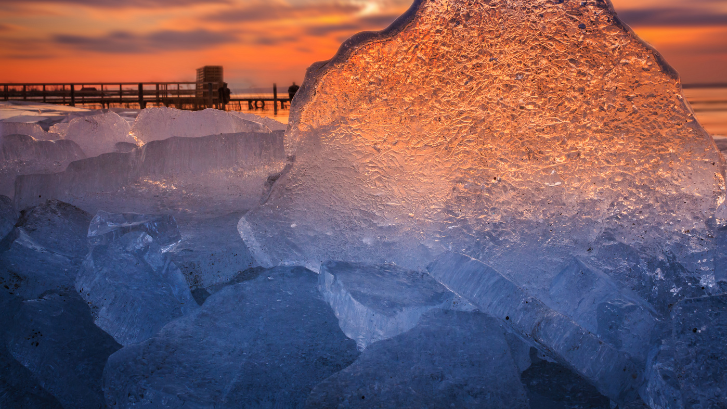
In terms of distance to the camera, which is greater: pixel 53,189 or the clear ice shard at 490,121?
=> pixel 53,189
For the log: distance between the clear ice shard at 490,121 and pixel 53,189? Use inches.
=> about 27.7 inches
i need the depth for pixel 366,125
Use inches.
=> about 31.4 inches
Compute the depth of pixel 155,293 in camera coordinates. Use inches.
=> about 28.4 inches
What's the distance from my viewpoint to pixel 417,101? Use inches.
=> about 30.6 inches
